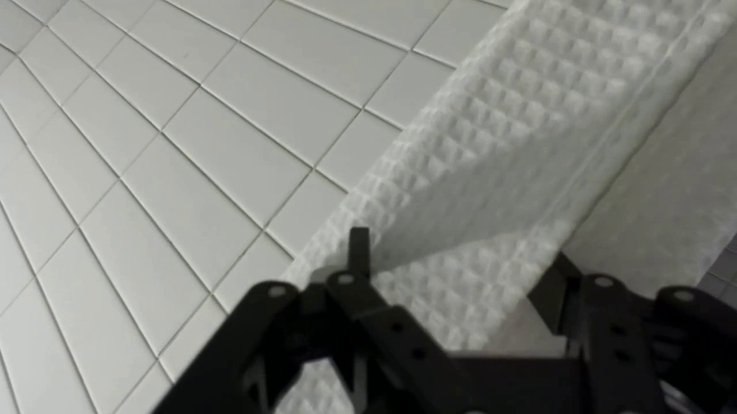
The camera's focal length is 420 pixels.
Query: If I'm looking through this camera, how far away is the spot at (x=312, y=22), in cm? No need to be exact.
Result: 49
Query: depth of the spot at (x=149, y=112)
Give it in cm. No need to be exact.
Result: 54
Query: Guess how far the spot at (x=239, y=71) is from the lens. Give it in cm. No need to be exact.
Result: 51
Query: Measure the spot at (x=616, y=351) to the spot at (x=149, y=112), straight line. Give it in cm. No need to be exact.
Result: 59
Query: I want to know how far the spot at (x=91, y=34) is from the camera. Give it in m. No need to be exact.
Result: 0.68
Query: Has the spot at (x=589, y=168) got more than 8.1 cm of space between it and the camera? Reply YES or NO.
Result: YES.
